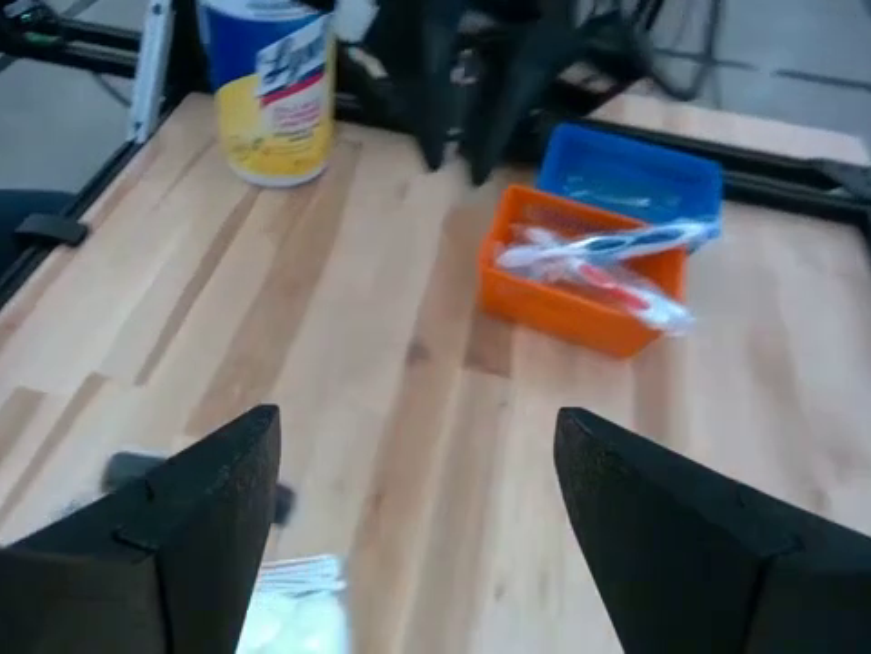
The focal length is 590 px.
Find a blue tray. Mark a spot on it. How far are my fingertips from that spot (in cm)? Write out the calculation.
Where the fingertips would meet: pixel (421, 430), depth ≈ 10.9 cm
Blue tray: pixel (636, 171), depth ≈ 56.7 cm
Ahead = object depth − fingertip depth = 56.7 − 10.9 = 45.8 cm
Right of the fingertips ≈ 25.2 cm
Down from the fingertips ≈ -17.0 cm
Straight-line distance = √(ahead² + right² + down²) = √(45.8² + 25.2² + (-17.0)²) = 55.0 cm
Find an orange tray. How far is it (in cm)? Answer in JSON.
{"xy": [583, 289], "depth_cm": 45.3}
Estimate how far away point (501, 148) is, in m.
0.257
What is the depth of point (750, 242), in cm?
55.8
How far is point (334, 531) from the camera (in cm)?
37.0
